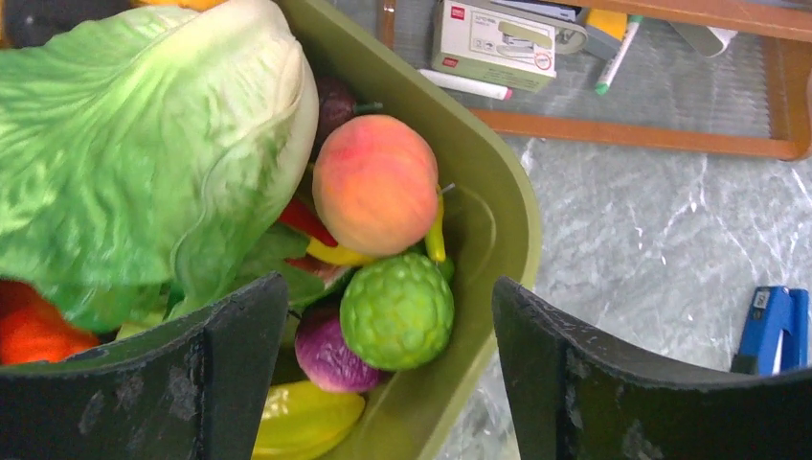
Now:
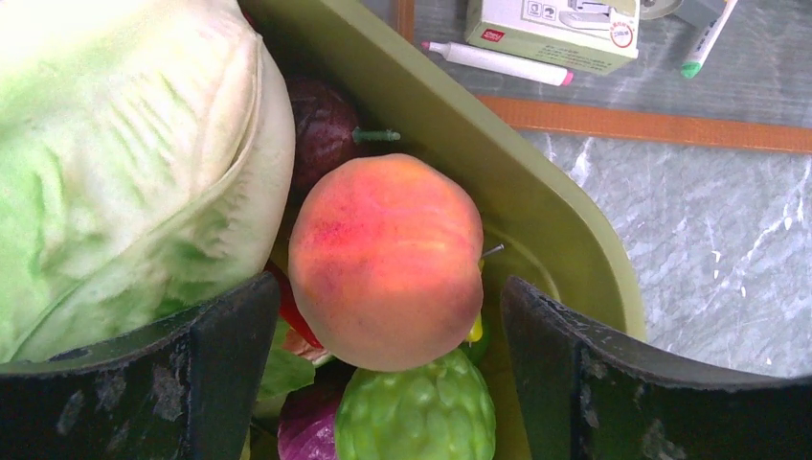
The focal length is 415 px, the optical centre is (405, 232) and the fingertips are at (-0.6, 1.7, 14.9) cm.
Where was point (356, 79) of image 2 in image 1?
[356, 73]
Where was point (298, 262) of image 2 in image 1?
[320, 173]
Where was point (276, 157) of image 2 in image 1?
[309, 115]
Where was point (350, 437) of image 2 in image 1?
[353, 308]
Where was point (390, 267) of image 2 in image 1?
[378, 170]
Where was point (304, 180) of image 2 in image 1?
[323, 132]
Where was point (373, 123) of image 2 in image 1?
[366, 102]
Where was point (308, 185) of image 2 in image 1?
[326, 134]
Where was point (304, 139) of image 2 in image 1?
[322, 109]
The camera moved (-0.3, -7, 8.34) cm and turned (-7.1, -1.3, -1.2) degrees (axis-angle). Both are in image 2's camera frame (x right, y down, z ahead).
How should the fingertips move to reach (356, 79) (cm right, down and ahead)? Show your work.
Match in image 1: (356, 73)
Lens distortion: small
Without the rotation = (356, 73) rotated by (7.1, 1.3, 1.2) degrees = (367, 10)
Disparity in y = 10 - 79 = -69 px
Pixels from centre = 10 - 232 = -222 px
Depth = (focal length * move down - pixels from centre * move ahead) / disparity = (415 * (-7) - (-222) * 8.34) / (-69) = (-2905 - (-1851.48)) / (-69) = -1053.52 / (-69) = 15.3 cm
Right of the camera = (x - centre x) * depth / focal length = (356 - 405) * 15.3 / 415 = -1.8 cm
Down from the camera = (y - centre y) * depth / focal length = (79 - 232) * 15.3 / 415 = -5.6 cm
Offset = (right, down, depth) - fingertips = (-1.8, -5.6, 15.3) - (-0.6, 1.7, 14.9) = (-1.2, -7.3, 0.4) cm
Between the fingers? no
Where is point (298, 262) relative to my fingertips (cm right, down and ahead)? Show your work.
Match in image 1: (320, 173)
Lens distortion: small
Without the rotation = (320, 173) rotated by (7.1, 1.3, 1.2) degrees = (330, 118)
Disparity in y = 118 - 262 = -144 px
Pixels from centre = 118 - 232 = -114 px
Depth = (focal length * move down - pixels from centre * move ahead) / disparity = (415 * (-7) - (-114) * 8.34) / (-144) = (-2905 - (-950.76)) / (-144) = -1954.24 / (-144) = 13.6 cm
Right of the camera = (x - centre x) * depth / focal length = (298 - 405) * 13.6 / 415 = -3.5 cm
Down from the camera = (y - centre y) * depth / focal length = (262 - 232) * 13.6 / 415 = 1.0 cm
Offset = (right, down, depth) - fingertips = (-3.5, 1.0, 13.6) - (-0.6, 1.7, 14.9) = (-2.9, -0.7, -1.3) cm
Between the fingers? maybe
